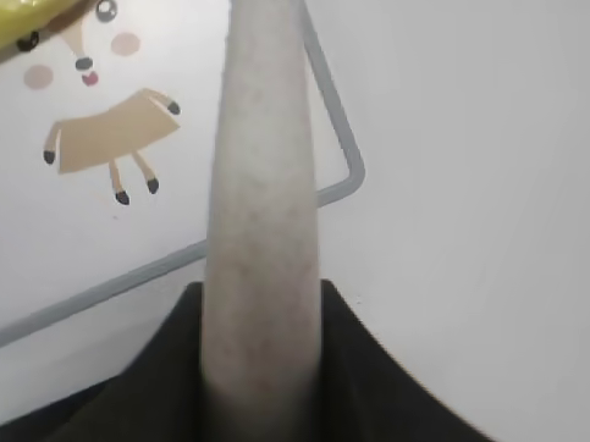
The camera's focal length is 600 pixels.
1. The deer drawing at (x=108, y=136) and the spot at pixel (x=486, y=418): which of them is farther from the lens?
The spot at pixel (x=486, y=418)
2. Find the distance between the spot at pixel (x=123, y=327) and the camera. Round it. Write numbers in words.
Thirty-one centimetres
3. what depth is the spot at pixel (x=213, y=72) at
Round it. Write numbers in words.
Twenty-nine centimetres
4. Along the viewing direction, how far away is the spot at pixel (x=17, y=115)? Round it. Write numbers in words.
Twenty-eight centimetres
5. Range to the spot at pixel (x=119, y=320)? Round it. Write numbers in words.
Thirty-one centimetres
6. If I'm looking through this camera, how far away is the spot at pixel (x=376, y=49)? Round it. Write numbers in words.
Thirty centimetres
7. distance camera the spot at pixel (x=76, y=225)
Round it. Write numbers in words.
Twenty-nine centimetres
8. How long would a straight line from the spot at pixel (x=119, y=320) to the deer drawing at (x=108, y=136) be? Round it. Write numbers in words.
Nine centimetres
